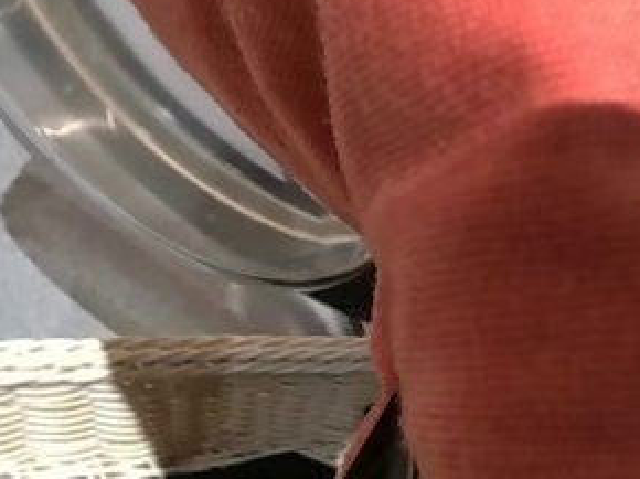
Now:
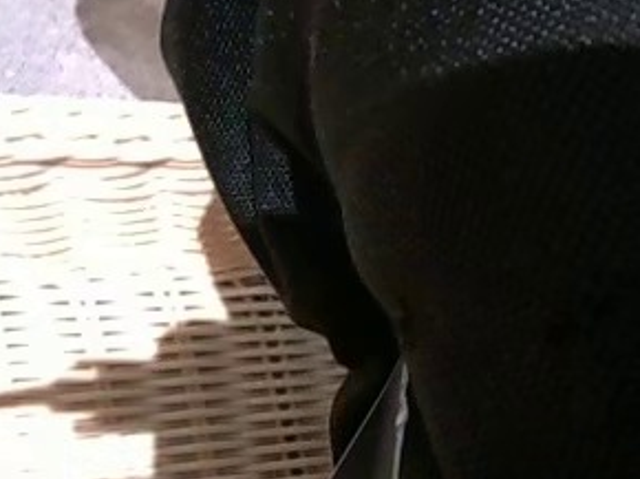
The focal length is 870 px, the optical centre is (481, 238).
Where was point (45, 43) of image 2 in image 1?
out of view
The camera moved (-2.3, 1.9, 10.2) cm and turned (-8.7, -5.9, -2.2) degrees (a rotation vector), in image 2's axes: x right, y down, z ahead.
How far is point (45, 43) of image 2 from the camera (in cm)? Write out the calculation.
In image 1: out of view, so can't triangulate
Depth ≈ 62.1 cm
